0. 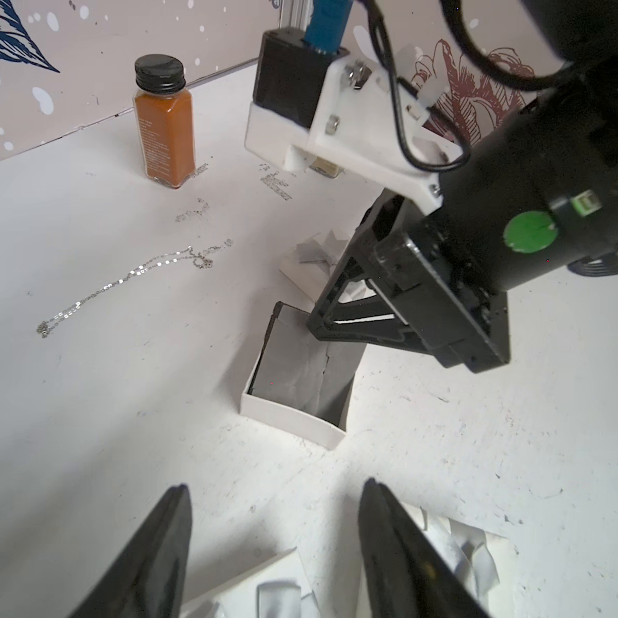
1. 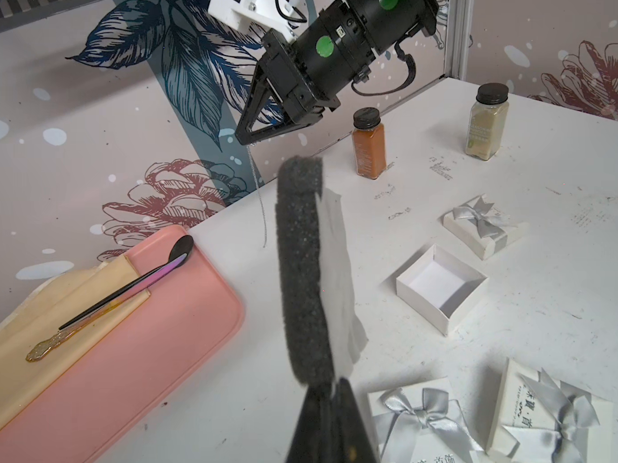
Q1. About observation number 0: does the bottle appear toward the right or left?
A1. left

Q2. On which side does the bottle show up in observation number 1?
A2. right

